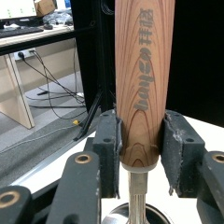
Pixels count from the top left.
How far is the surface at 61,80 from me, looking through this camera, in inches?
83.0in.
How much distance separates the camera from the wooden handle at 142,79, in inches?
3.4in.
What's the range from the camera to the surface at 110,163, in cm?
7.7cm.
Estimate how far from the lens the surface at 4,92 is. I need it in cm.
130.0cm.
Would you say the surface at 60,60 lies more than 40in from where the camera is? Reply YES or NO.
YES.
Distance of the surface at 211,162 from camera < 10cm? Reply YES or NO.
YES.
